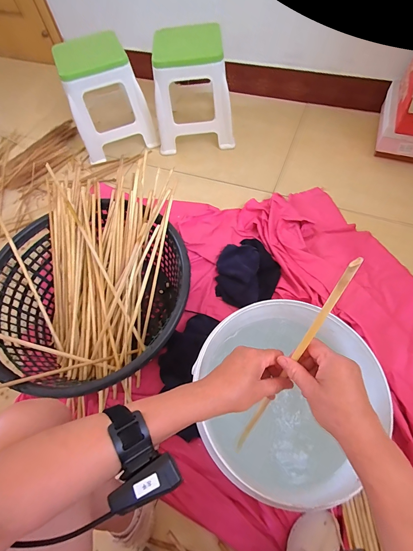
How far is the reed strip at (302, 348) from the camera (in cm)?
38.0
